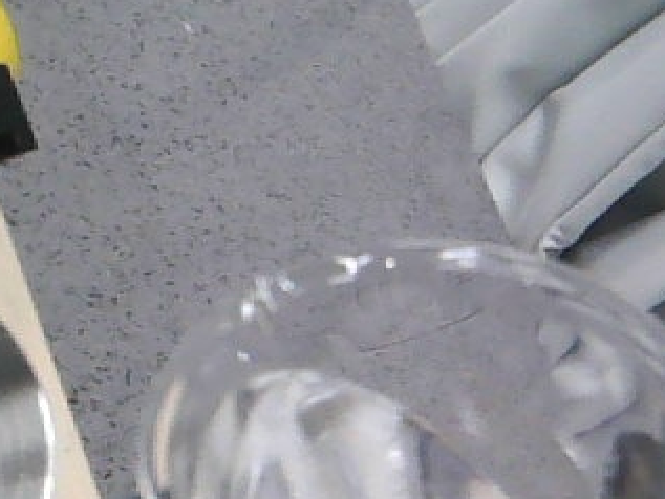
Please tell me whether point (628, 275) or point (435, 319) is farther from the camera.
point (628, 275)
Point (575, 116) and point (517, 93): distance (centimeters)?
approximately 4.2 cm
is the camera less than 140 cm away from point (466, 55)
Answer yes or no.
yes
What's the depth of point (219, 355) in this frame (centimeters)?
approximately 10.8 cm
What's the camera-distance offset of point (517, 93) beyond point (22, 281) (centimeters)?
approximately 26.2 cm
